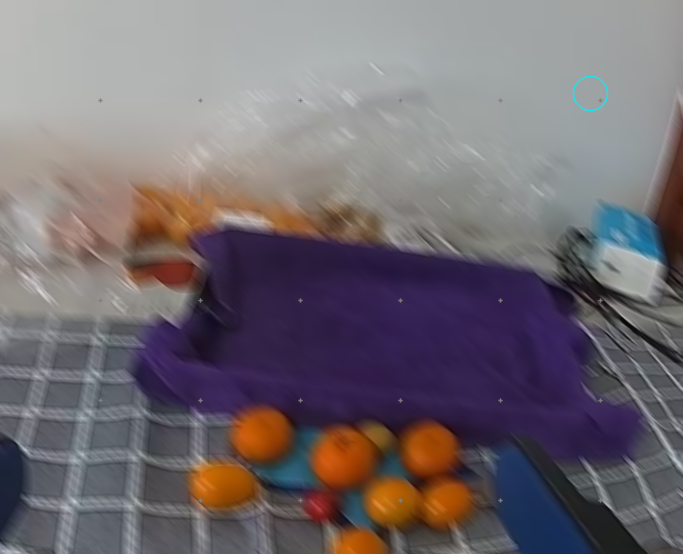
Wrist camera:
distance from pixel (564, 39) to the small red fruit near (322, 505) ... 609 mm.
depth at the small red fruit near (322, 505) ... 323 mm.
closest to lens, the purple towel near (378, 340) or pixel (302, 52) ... The purple towel near (378, 340).
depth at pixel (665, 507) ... 359 mm.
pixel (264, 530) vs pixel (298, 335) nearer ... Pixel (264, 530).
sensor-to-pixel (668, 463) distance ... 391 mm.
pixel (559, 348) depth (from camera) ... 466 mm.
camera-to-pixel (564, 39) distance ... 623 mm.
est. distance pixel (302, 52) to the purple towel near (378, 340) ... 330 mm.
